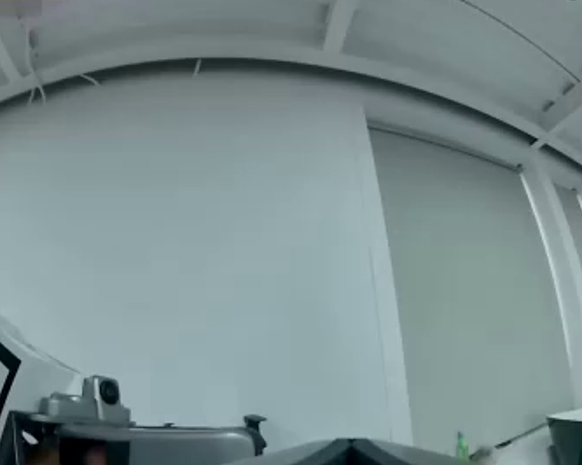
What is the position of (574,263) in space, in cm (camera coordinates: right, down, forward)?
(216.7, 8.3, 134.0)

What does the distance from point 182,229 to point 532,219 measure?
2.489 metres

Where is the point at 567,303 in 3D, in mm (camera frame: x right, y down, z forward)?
(2073, 403, 1278)

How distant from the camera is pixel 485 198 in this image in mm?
1668

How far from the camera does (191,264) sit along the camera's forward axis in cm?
102.4

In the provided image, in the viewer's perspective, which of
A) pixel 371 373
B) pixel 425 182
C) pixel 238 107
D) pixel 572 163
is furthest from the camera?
pixel 572 163

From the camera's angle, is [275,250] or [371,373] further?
[275,250]

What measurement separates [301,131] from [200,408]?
1339mm

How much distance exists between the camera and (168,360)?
2.775 ft

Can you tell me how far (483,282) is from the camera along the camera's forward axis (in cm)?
133.7

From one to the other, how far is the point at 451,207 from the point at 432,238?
337 mm

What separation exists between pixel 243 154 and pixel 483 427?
6.303 feet

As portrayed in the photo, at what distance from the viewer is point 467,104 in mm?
1687

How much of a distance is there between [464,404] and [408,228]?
1.057m

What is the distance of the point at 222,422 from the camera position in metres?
0.754

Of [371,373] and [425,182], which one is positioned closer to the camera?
[371,373]

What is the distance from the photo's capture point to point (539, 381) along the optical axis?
3.437 ft

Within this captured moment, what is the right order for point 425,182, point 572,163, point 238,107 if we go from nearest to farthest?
point 238,107 < point 425,182 < point 572,163

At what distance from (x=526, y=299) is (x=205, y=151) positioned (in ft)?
7.079

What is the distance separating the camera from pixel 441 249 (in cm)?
140.6

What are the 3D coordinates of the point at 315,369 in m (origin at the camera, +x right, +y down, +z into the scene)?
(0.076, 0.495, 0.869)

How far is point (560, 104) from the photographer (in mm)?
1552

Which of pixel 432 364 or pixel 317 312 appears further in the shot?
pixel 432 364
